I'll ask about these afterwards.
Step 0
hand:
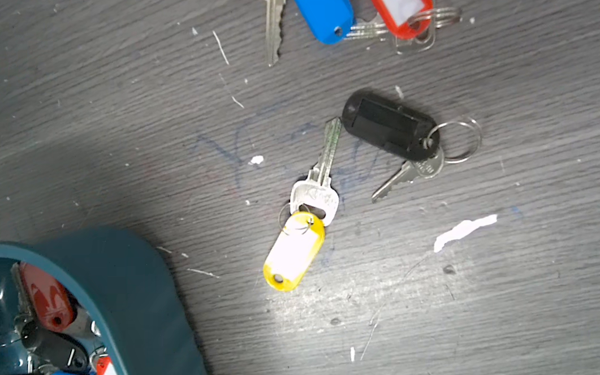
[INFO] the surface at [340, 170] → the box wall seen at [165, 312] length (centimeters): 12.3
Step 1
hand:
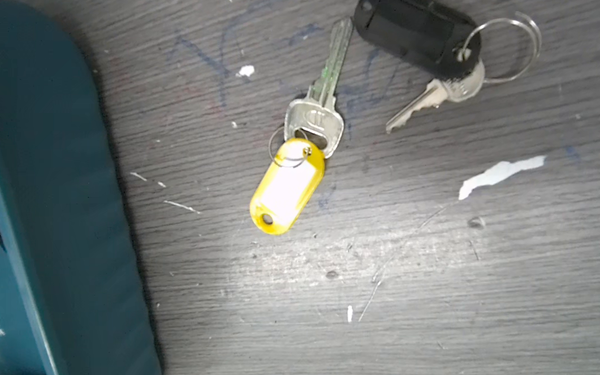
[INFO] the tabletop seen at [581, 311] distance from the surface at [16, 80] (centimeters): 23.5
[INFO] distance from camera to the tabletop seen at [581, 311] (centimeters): 14.4
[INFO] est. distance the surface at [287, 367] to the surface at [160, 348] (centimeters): 8.2
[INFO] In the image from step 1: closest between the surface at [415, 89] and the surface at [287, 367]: surface at [415, 89]
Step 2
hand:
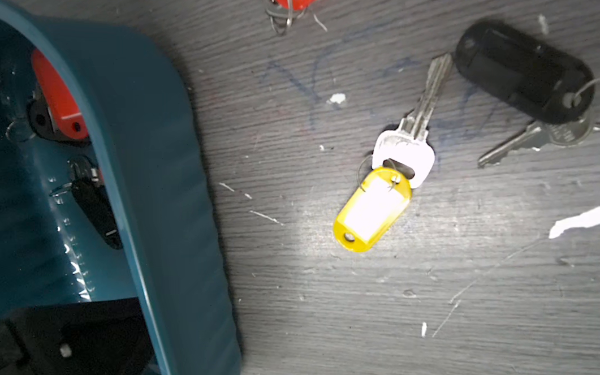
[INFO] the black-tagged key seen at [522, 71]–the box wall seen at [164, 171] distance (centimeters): 14.9
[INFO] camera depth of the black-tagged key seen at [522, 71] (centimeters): 12.5
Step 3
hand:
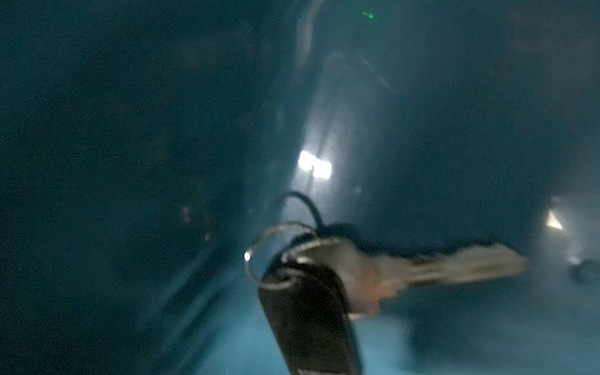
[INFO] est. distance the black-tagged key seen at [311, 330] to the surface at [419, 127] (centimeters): 5.6
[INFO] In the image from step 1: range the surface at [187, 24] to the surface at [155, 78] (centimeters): 3.0
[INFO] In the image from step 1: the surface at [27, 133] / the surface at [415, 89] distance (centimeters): 14.7
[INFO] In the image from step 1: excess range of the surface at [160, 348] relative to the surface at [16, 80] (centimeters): 8.9
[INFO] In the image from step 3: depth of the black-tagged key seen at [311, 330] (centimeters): 9.7
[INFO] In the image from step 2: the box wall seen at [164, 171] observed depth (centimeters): 17.5
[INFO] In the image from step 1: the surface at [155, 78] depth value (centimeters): 18.8
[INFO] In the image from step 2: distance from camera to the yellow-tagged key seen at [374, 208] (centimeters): 17.2
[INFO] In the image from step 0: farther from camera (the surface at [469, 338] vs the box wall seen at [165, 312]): box wall seen at [165, 312]
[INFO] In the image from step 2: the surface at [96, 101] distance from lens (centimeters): 14.3
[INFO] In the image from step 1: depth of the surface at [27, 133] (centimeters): 15.5
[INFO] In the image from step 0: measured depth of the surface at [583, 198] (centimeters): 16.2
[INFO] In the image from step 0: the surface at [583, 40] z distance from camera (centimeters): 14.9
